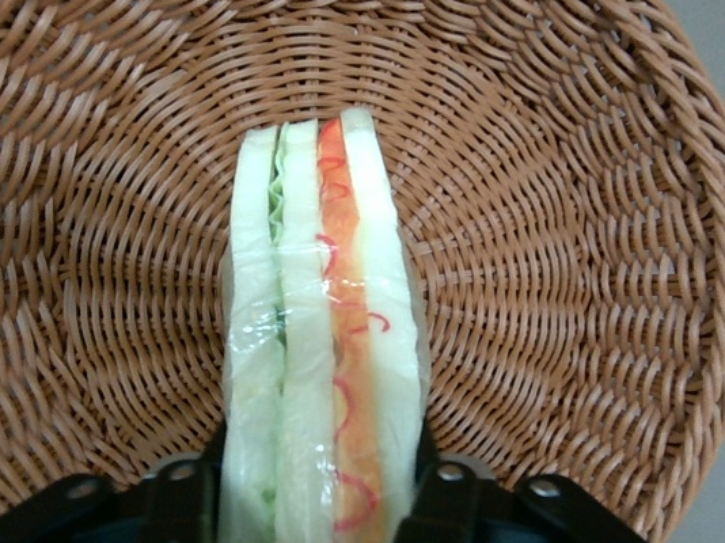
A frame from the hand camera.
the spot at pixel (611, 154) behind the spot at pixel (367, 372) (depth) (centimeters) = 7.0
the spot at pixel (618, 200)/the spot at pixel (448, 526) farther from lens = spot at pixel (618, 200)
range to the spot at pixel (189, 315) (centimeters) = 21.4
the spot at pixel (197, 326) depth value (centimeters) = 21.2
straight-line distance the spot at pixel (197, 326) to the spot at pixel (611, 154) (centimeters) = 17.4
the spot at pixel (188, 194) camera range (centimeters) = 20.6
